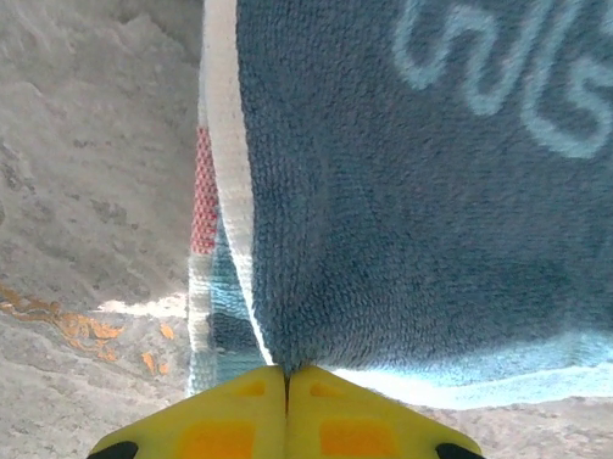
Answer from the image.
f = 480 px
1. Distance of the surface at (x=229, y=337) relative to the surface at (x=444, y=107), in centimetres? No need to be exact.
7 cm
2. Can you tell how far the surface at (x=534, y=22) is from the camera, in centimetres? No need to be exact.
11 cm
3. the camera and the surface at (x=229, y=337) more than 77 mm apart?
Yep
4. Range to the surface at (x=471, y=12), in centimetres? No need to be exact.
10 cm
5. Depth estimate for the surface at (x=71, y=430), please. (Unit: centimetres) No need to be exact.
12 cm
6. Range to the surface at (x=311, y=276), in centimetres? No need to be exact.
10 cm
